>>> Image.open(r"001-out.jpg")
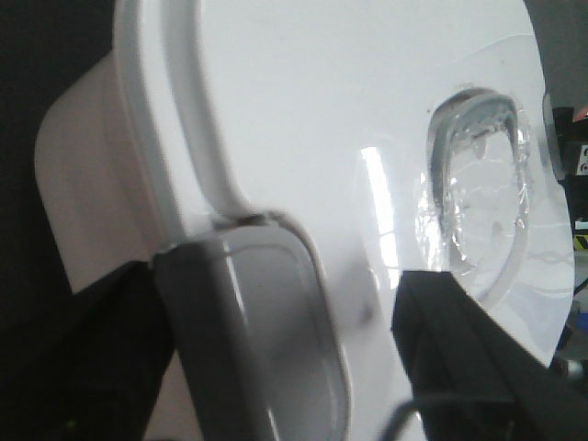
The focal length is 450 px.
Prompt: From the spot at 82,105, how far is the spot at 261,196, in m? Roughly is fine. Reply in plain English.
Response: The Euclidean distance from the spot at 82,105 to the spot at 261,196 measures 0.07 m.

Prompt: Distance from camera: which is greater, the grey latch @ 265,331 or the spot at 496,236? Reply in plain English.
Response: Of the grey latch @ 265,331 and the spot at 496,236, the camera is farther from the spot at 496,236.

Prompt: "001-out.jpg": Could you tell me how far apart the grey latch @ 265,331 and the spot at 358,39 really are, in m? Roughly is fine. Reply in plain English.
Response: The 3D distance between the grey latch @ 265,331 and the spot at 358,39 comes to 0.09 m.

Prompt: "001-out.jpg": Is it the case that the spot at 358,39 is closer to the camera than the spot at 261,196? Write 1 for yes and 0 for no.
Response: 0

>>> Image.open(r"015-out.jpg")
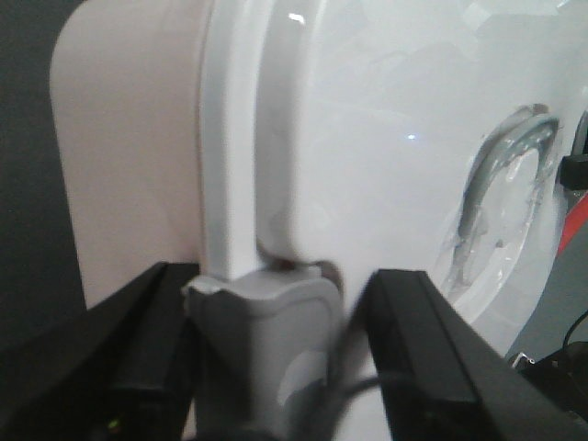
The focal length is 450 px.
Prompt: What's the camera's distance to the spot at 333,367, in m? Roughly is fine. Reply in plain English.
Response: From the look of it, the spot at 333,367 is 0.11 m from the camera.

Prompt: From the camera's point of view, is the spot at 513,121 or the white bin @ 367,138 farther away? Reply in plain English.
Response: From the camera's viewpoint, the farther of the white bin @ 367,138 and the spot at 513,121 is the spot at 513,121.

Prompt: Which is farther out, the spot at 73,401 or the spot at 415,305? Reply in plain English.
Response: Checking the spot at 73,401 against the spot at 415,305, the farther from the camera turns out to be the spot at 415,305.

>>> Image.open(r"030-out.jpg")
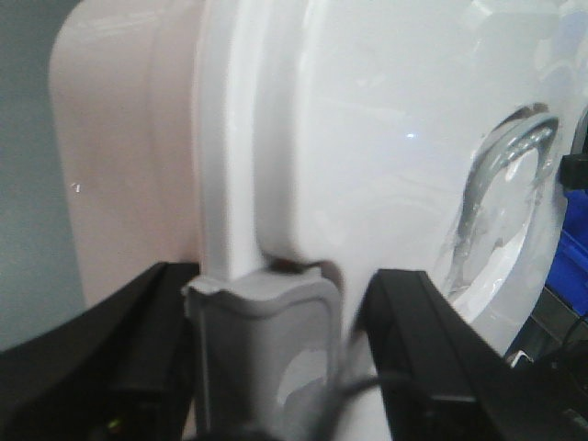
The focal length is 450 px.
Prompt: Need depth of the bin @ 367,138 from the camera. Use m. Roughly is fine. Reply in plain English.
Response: The bin @ 367,138 appears at a camera distance of 0.10 m.

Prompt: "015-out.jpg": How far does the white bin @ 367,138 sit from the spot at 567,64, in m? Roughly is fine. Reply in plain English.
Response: Going straight from the spot at 567,64 to the white bin @ 367,138 covers 0.14 m.

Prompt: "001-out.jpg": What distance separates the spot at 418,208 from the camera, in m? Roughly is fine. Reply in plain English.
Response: The spot at 418,208 has a depth from the camera of 0.16 m.

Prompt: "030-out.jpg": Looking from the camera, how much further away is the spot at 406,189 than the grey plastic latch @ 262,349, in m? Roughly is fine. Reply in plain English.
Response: Taking the grey plastic latch @ 262,349 as the reference, the spot at 406,189 is farther away by 0.04 m.

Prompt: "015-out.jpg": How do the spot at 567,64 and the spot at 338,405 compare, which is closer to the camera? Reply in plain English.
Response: In the depth comparison of the spot at 567,64 and the spot at 338,405, the closer one is the spot at 338,405.

